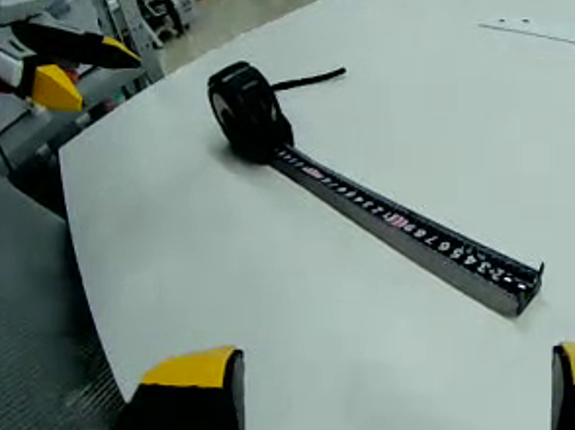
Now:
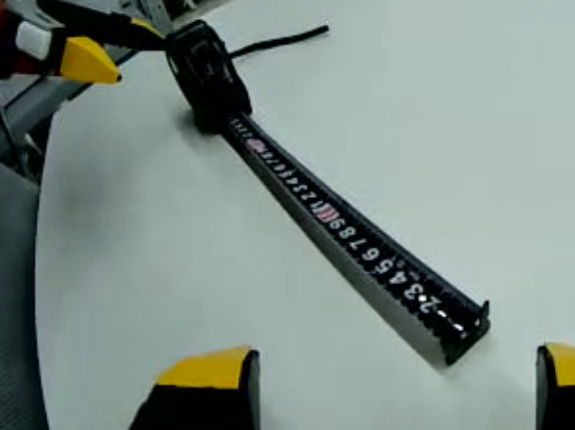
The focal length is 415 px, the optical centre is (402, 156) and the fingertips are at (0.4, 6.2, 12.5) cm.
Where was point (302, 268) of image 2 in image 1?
[375, 270]
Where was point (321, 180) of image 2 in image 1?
[384, 197]
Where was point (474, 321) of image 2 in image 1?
[532, 281]
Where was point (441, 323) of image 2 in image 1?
[510, 285]
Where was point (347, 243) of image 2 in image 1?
[422, 240]
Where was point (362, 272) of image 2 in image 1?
[440, 260]
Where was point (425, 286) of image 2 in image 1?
[491, 262]
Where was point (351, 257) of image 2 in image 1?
[428, 250]
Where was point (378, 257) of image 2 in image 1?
[450, 247]
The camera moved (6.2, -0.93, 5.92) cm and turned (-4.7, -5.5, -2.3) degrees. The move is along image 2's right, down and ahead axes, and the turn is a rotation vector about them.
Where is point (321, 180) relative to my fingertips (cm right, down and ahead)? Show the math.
Match in image 1: (384, 197)
Lens distortion: small
With the camera's turn undone = (384, 197) rotated by (4.7, 5.5, 2.3) degrees = (423, 163)
Shift in x = 423 − 321 = 102 px
Pixels from centre = 423 − 402 = 21 px
Depth = (focal length × move right − pixels from centre × move ahead) / shift = (415 × 6.2 − 21 × 5.92) / 102 = (2573 − 124.32) / 102 = 2448.68 / 102 = 24.0 cm
Right of the camera = (x − centre x) × depth / focal length = (321 − 402) × 24.0 / 415 = -4.7 cm
Down from the camera = (y − centre y) × depth / focal length = (180 − 156) × 24.0 / 415 = 1.4 cm
Offset = (right, down, depth) − fingertips = (-4.7, 1.4, 24.0) − (0.4, 6.2, 12.5) = (-5.1, -4.8, 11.5) cm
Between the fingers? no
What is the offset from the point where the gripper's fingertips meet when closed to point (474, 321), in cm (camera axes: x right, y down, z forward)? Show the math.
Match in image 1: (532, 281)
Lens distortion: too large to triangulate
Depth ≈ 15.0 cm
Right of the camera ≈ 2.8 cm
Down from the camera ≈ 6.4 cm
Offset = (right, down, depth) − fingertips = (2.8, 6.4, 15.0) − (0.4, 6.2, 12.5) = (2.4, 0.2, 2.5) cm
Between the fingers? no
